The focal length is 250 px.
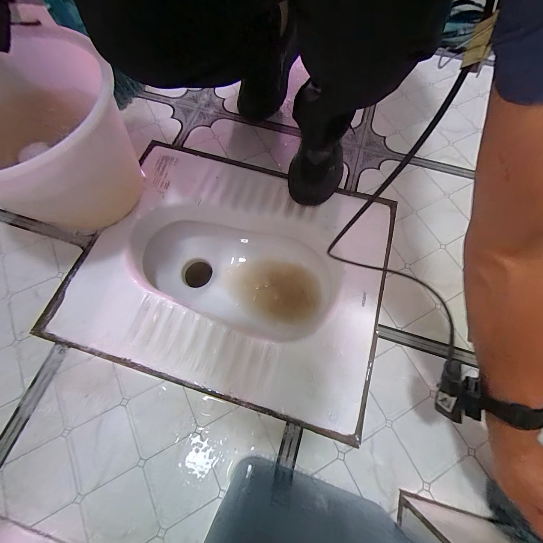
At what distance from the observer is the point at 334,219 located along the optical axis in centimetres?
52.5

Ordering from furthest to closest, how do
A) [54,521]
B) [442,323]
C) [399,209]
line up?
[399,209] > [442,323] > [54,521]

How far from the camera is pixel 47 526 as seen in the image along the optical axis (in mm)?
333

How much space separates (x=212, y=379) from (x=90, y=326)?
238 millimetres

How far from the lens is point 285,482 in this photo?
13.96 inches

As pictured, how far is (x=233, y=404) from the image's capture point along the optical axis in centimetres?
39.9

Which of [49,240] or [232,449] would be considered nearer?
[232,449]

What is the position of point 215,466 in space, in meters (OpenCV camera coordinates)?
(-0.081, 0.282, 0.364)

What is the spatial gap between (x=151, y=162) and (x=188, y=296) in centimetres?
33.1

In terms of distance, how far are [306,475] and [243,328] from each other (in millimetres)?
235

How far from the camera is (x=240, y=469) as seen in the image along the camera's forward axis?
35.7 cm

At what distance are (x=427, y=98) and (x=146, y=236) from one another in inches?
28.64

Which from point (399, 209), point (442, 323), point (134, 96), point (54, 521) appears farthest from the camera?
point (134, 96)

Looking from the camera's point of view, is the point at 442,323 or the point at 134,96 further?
the point at 134,96

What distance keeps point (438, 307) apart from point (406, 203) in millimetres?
222

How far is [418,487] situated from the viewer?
0.363 metres

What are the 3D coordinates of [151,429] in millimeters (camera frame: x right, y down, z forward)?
(-180, 238, 380)

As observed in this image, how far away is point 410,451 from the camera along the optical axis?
379 millimetres

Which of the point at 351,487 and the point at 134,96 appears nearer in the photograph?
the point at 351,487

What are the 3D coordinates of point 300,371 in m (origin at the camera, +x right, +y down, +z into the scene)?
(0.049, 0.165, 0.419)

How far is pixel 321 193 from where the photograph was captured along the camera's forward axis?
51.3 centimetres

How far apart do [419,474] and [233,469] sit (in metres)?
0.272

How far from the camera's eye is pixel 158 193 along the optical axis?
53.8 centimetres
